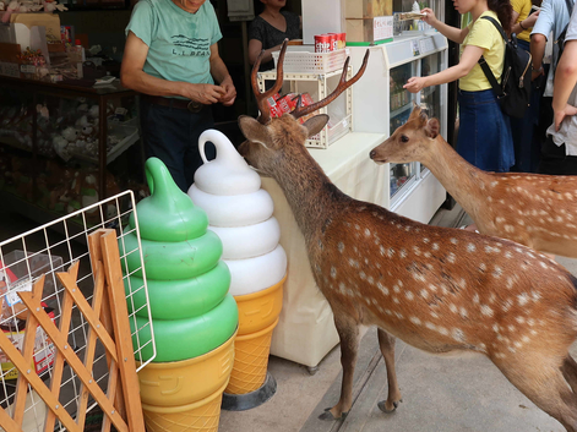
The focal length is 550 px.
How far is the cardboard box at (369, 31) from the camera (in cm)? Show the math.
Opposite edges: (345, 32), (393, 29)
Real size ~ 29.0 cm
Size in pixels = sqrt((393 - 345)**2 + (32 - 29)**2) = 48 px
Distance = focal length * real size / size in pixels = 550 * 29.0 / 48 = 332.3 cm
